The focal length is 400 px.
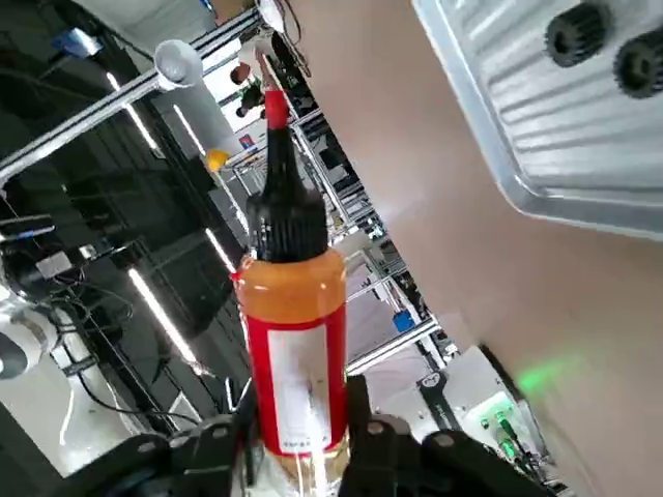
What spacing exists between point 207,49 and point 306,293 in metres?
1.245

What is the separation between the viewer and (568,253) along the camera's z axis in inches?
11.31

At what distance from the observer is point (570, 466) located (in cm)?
61.9

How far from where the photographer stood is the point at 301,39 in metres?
0.880

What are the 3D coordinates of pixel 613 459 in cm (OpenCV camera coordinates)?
(29.6, 22.0, 42.0)

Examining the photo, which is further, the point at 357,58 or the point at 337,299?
the point at 357,58

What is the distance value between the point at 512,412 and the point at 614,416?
364 mm

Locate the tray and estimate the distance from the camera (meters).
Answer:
(579, 124), 0.201 meters

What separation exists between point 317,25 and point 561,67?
1.922ft

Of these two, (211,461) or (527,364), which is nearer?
(211,461)

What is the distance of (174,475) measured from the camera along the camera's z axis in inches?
3.28

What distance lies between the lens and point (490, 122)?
0.280 meters

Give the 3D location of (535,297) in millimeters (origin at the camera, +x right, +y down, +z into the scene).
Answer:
(198, 46, 392)

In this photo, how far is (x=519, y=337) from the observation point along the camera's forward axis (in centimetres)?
51.3

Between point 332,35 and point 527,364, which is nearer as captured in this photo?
point 527,364

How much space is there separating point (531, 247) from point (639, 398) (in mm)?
135

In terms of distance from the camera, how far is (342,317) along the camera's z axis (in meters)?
0.115

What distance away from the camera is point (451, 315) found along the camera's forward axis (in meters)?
0.968
